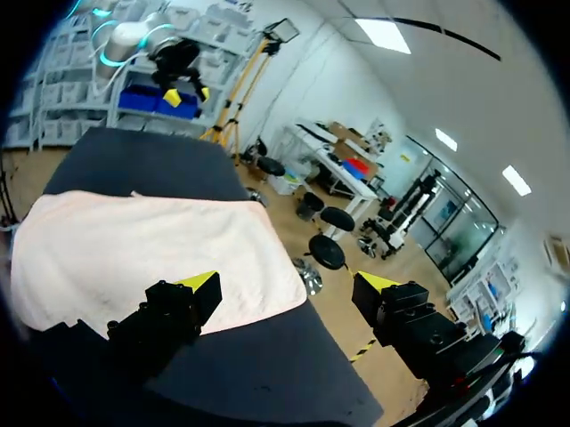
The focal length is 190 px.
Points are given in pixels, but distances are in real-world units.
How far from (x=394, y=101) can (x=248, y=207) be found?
11.746ft

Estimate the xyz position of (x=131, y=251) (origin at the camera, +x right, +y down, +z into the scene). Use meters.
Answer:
(-0.308, 0.077, 0.263)

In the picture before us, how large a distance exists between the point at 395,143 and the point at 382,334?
173.80 inches

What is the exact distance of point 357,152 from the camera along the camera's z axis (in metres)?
2.35

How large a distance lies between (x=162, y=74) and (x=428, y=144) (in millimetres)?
4505

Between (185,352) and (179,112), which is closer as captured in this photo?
(185,352)

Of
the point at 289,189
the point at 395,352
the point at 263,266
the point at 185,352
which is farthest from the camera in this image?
the point at 289,189

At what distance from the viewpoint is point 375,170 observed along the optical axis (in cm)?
249.7

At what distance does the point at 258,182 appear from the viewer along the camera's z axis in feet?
7.00

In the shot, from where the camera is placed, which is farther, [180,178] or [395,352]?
[395,352]

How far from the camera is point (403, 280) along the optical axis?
6.790 ft

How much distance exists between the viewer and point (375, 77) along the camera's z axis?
2.15m

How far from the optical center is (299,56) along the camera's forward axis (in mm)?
1606

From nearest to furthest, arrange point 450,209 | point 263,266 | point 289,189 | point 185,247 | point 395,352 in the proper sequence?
1. point 185,247
2. point 263,266
3. point 395,352
4. point 289,189
5. point 450,209

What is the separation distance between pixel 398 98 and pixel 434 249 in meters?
3.08

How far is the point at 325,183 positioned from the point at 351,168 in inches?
42.02

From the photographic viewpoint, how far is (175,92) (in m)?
0.28

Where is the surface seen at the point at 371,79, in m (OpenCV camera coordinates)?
(1.268, -2.038, 2.156)

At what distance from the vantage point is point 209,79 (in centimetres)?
124.4

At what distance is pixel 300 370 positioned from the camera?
256 millimetres

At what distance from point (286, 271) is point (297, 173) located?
2.09 metres

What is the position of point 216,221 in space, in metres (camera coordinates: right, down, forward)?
(-0.183, 0.026, 0.448)
